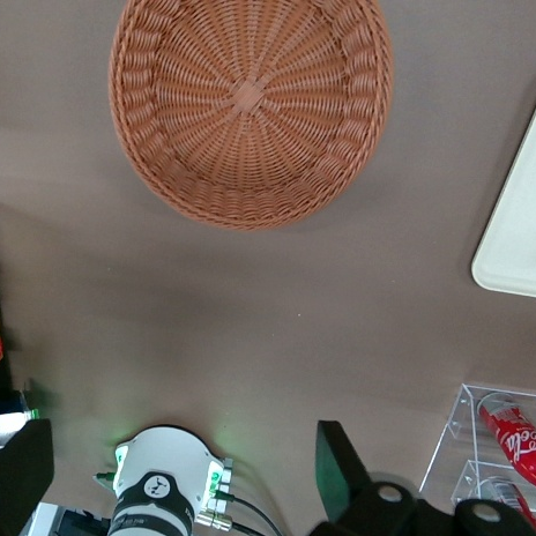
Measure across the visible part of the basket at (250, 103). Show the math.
True size ≈ 28.7 cm
Edges: (113, 114), (385, 114)
Apparent size = 385 − 113 = 272 px
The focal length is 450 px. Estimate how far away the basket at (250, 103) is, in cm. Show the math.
Distance = focal length × true size ÷ apparent size = 450 × 28.7 ÷ 272 = 47.5 cm
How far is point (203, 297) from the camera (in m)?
0.634
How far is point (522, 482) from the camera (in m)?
0.607
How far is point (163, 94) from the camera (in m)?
0.514
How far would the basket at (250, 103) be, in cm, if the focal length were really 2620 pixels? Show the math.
Distance = focal length × true size ÷ apparent size = 2620 × 28.7 ÷ 272 = 276.4 cm
